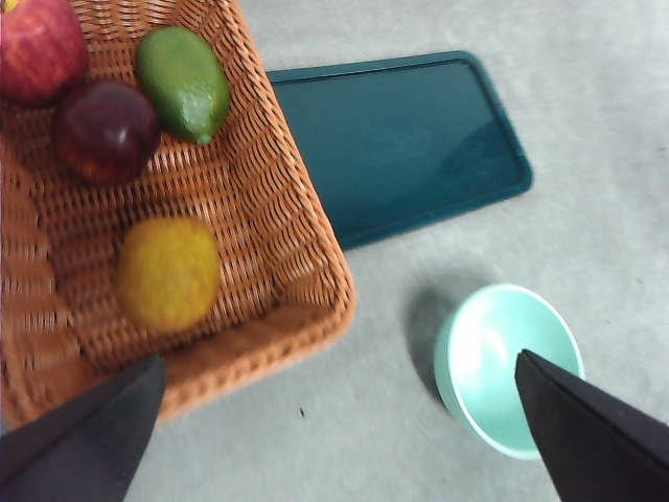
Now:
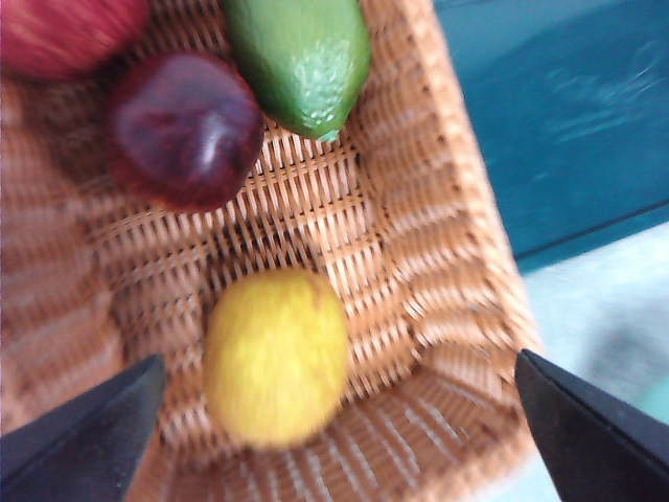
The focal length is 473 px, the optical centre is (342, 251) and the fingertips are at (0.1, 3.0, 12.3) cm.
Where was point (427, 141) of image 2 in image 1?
[267, 143]
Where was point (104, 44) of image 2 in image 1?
[61, 77]
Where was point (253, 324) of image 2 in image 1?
[150, 236]
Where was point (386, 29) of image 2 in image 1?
[238, 83]
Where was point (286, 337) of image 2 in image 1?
[172, 245]
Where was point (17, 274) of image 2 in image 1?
out of view
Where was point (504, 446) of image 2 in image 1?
[326, 322]
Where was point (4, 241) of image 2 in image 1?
out of view
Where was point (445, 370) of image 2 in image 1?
[295, 299]
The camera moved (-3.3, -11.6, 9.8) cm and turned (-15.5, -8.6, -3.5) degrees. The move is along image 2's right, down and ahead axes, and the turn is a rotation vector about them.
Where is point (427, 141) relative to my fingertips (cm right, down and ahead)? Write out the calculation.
In image 1: (267, 143)
Lens distortion: small
Corrected for the turn = (267, 143) rotated by (15.5, 8.6, 3.5) degrees = (346, -5)
Shift in y = -5 − 141 = -146 px
Pixels from centre = -5 − 251 = -256 px
Depth = (focal length × move down − pixels from centre × move ahead) ÷ shift = (473 × (-11.6) − (-256) × 9.8) ÷ (-146) = (-5486.8 − (-2508.8)) ÷ (-146) = -2978 ÷ (-146) = 20.4 cm
Right of the camera = (x − centre x) × depth ÷ focal length = (427 − 342) × 20.4 ÷ 473 = 3.7 cm
Down from the camera = (y − centre y) × depth ÷ focal length = (141 − 251) × 20.4 ÷ 473 = -4.7 cm
From the fingertips = (right, down, depth) − fingertips = (3.7, -4.7, 20.4) − (0.1, 3.0, 12.3) = (3.6, -7.7, 8.1) cm
Between the fingers? no
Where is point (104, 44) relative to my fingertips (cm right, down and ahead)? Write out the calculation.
In image 1: (61, 77)
Lens distortion: small
Corrected for the turn = (61, 77) rotated by (15.5, 8.6, 3.5) degrees = (132, -84)
Shift in y = -84 − 44 = -128 px
Pixels from centre = -84 − 251 = -335 px
Depth = (focal length × move down − pixels from centre × move ahead) ÷ shift = (473 × (-11.6) − (-335) × 9.8) ÷ (-128) = (-5486.8 − (-3283)) ÷ (-128) = -2203.8 ÷ (-128) = 17.2 cm
Right of the camera = (x − centre x) × depth ÷ focal length = (104 − 342) × 17.2 ÷ 473 = -8.7 cm
Down from the camera = (y − centre y) × depth ÷ focal length = (44 − 251) × 17.2 ÷ 473 = -7.5 cm
From the fingertips = (right, down, depth) − fingertips = (-8.7, -7.5, 17.2) − (0.1, 3.0, 12.3) = (-8.8, -10.5, 4.9) cm
Between the fingers? no
